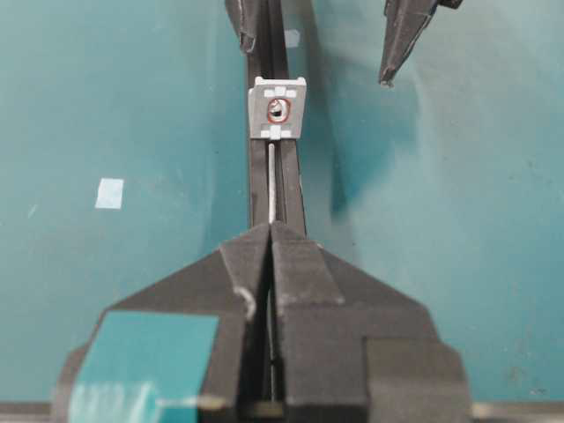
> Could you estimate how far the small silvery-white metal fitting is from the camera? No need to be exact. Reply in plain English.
The camera is 9 inches from the small silvery-white metal fitting.
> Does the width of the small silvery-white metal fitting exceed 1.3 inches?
Nope.
